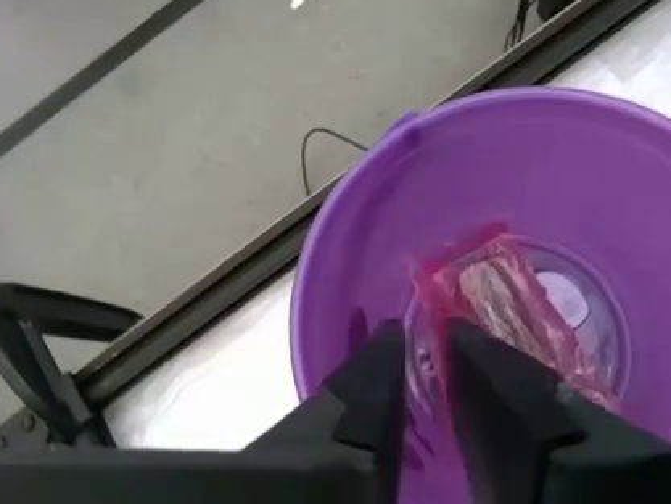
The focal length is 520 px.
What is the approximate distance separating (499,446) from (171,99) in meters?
1.473

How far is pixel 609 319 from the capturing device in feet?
0.774

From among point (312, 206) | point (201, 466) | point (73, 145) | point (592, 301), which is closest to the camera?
point (201, 466)

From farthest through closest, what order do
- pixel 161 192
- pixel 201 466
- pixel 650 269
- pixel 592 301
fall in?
pixel 161 192
pixel 592 301
pixel 650 269
pixel 201 466

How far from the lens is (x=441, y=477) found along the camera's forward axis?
0.192 m

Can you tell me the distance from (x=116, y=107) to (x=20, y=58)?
0.397 m

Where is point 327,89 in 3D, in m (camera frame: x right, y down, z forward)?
(-0.017, -0.395, 1.279)

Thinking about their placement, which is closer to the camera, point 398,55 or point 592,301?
point 592,301

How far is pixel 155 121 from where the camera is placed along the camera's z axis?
1.404 meters

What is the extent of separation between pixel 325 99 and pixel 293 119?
0.305 ft

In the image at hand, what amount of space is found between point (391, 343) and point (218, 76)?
4.622 feet

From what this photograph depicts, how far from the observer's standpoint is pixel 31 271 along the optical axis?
139.7cm

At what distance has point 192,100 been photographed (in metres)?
1.387

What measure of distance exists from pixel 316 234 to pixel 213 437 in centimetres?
16.8

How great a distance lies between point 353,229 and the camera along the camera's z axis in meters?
0.181

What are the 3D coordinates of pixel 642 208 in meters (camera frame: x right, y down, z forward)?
(0.108, -0.015, 0.175)

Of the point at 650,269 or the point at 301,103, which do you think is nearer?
the point at 650,269

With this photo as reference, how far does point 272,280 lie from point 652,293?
186mm

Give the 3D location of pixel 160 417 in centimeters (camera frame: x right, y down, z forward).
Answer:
(-9.6, 9.1, 29.4)

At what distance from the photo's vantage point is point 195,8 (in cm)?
145.7

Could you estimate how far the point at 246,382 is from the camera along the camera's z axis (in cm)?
28.5

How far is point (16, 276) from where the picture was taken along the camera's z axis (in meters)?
1.407

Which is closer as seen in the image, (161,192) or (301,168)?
(301,168)
